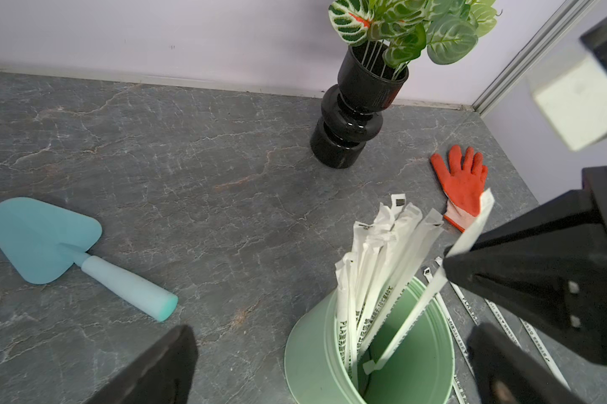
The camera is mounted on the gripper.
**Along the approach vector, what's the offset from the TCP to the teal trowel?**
180 millimeters

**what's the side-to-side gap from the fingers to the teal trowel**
left: 298 millimeters

